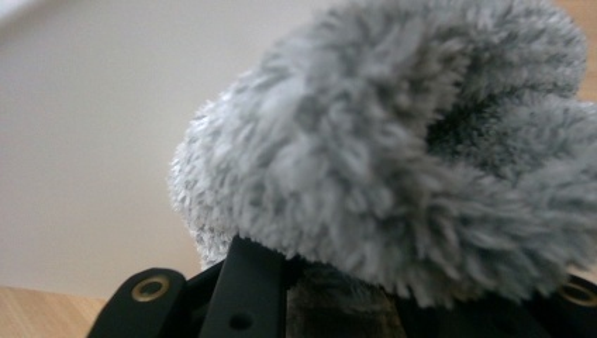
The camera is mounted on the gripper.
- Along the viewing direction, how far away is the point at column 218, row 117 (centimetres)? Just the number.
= 7.9
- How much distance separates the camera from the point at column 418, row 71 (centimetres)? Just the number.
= 6.2
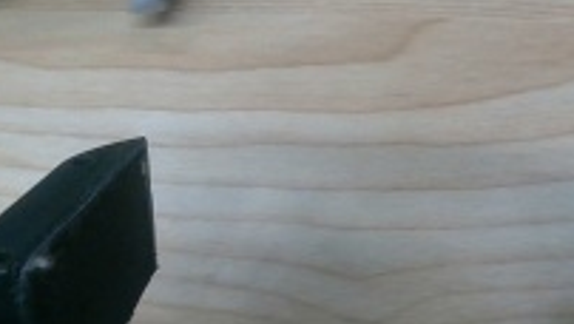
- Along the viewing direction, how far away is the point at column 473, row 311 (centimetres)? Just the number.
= 11.2
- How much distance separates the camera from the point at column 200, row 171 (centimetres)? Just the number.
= 13.6
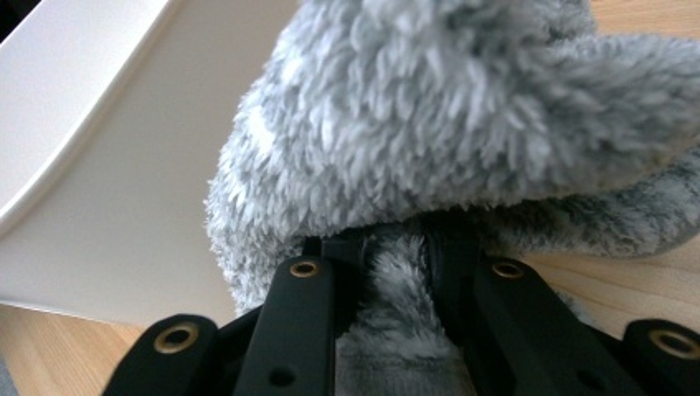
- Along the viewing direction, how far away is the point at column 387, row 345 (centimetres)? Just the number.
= 7.7
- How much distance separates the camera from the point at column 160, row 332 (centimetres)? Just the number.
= 6.1
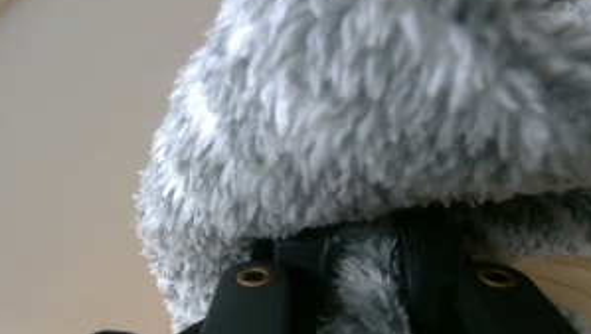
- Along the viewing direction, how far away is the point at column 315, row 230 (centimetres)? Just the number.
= 7.8
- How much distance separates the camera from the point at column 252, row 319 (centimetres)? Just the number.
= 6.2
